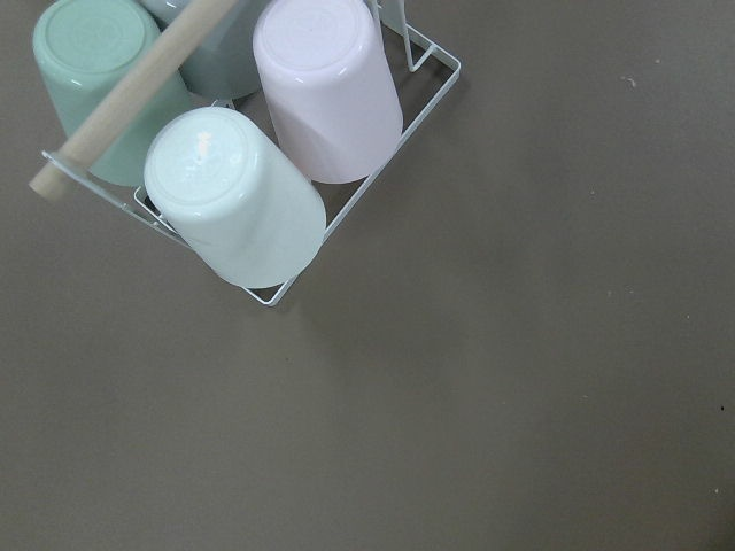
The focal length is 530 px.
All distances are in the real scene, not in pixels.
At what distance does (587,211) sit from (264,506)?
307 millimetres

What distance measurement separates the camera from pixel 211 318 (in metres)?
0.39

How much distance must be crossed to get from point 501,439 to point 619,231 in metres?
0.17

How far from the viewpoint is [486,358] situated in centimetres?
37.2

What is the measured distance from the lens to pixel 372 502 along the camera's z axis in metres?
0.36

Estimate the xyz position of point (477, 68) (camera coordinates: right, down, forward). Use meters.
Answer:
(0.083, -0.160, 0.405)

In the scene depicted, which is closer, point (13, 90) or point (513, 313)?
point (513, 313)

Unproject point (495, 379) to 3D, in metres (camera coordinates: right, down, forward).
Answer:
(0.088, 0.070, 0.370)

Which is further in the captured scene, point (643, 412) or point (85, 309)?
point (85, 309)

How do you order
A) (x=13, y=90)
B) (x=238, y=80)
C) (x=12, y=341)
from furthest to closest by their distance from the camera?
(x=13, y=90) → (x=12, y=341) → (x=238, y=80)

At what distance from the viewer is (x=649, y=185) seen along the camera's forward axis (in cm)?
38.5

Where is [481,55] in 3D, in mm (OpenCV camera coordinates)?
(87, -170, 407)

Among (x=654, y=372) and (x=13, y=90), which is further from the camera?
(x=13, y=90)

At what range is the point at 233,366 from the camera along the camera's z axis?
0.38 m

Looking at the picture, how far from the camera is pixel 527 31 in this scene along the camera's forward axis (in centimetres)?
40.8

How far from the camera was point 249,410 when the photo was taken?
374mm

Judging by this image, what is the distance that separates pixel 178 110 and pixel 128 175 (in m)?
0.05

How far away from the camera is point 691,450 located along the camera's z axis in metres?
0.36

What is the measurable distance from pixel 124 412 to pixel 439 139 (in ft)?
0.99

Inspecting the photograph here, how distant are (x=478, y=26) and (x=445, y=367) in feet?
0.85

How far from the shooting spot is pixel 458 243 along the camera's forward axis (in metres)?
0.39

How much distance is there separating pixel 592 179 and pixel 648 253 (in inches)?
2.58

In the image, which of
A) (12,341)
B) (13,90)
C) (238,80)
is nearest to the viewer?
(238,80)
